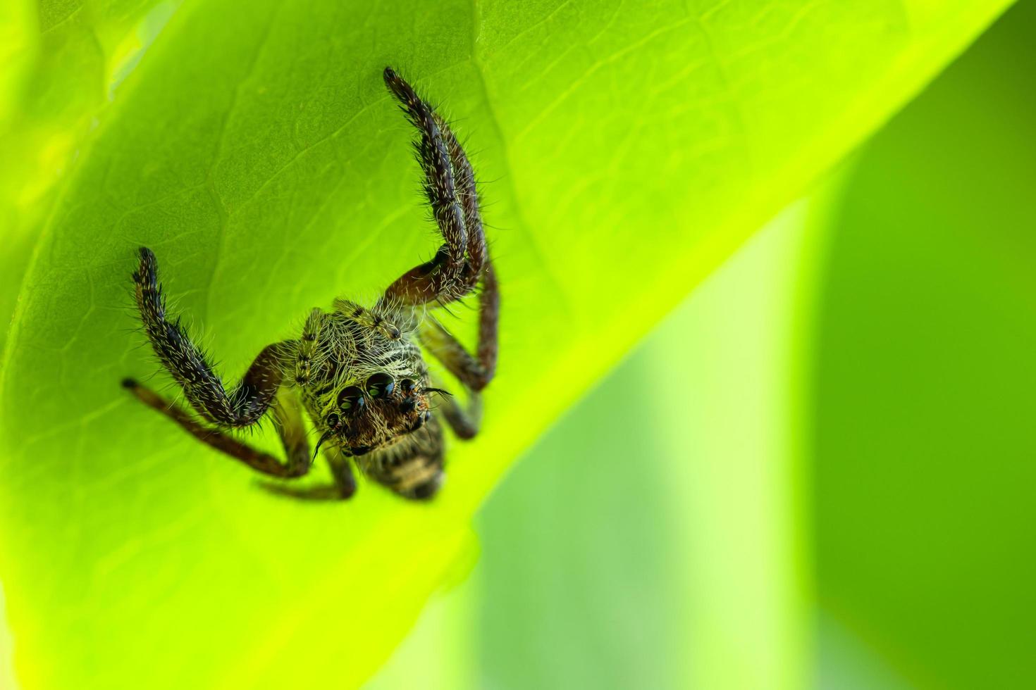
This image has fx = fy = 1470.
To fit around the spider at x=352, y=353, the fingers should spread 1.1cm.
